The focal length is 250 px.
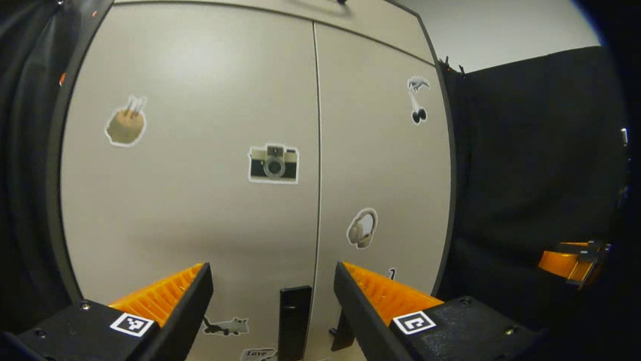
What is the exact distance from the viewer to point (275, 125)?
208mm

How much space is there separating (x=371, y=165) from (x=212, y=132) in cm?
17.2

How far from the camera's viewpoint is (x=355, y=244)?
253mm

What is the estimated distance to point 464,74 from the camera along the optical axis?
3.481 feet

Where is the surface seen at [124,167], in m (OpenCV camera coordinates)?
(-0.151, -0.008, 0.141)

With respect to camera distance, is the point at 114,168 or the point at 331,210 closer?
the point at 114,168

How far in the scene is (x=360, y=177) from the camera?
257mm

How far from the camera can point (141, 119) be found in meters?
0.148

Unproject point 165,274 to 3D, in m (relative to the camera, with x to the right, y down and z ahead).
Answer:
(-0.121, 0.093, 0.154)

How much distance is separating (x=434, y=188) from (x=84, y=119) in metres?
0.425

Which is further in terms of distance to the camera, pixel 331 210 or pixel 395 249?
pixel 395 249

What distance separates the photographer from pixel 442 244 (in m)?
0.346

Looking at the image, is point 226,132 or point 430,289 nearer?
point 226,132

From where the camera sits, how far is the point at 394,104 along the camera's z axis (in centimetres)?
29.5

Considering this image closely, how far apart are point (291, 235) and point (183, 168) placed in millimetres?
115

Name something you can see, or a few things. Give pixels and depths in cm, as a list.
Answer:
- pale grey shoe cabinet (213,111): 17.9 cm

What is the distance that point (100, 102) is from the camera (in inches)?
4.97

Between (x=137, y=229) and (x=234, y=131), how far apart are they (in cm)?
12.4
